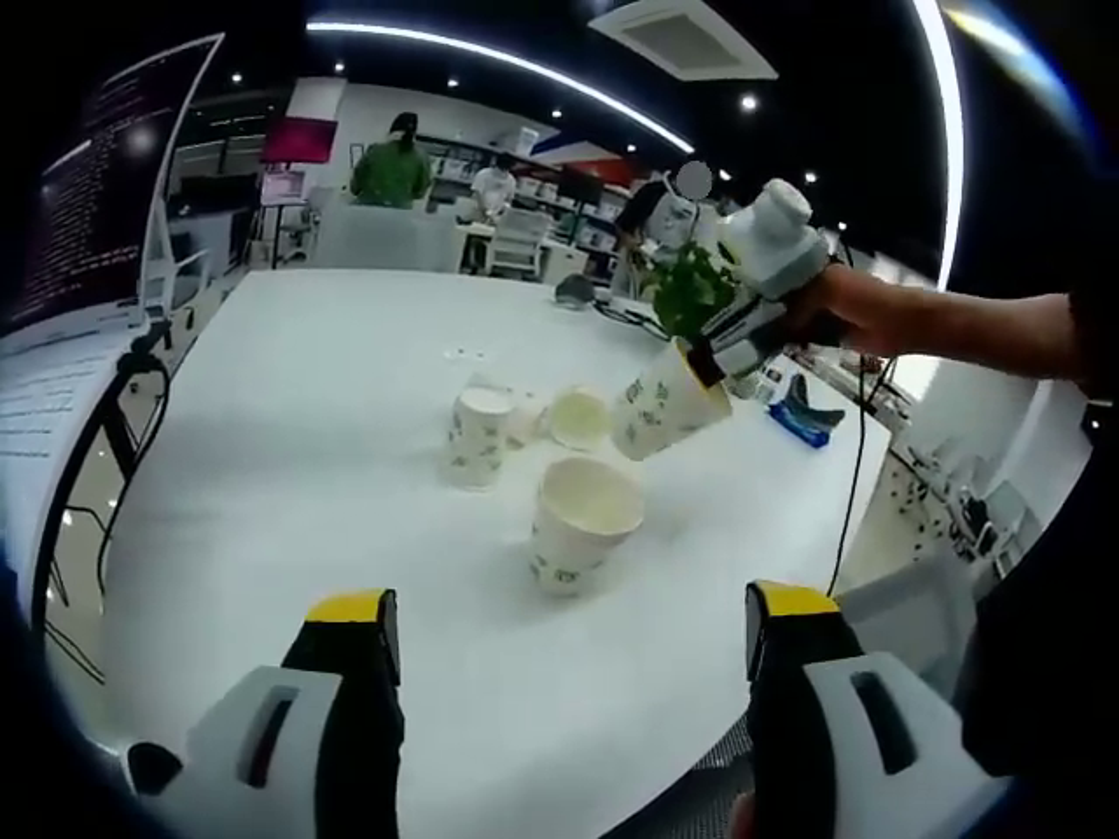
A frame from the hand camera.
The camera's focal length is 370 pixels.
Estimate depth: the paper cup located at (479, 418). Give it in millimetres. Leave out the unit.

316

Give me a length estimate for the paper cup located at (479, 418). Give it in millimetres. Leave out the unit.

98

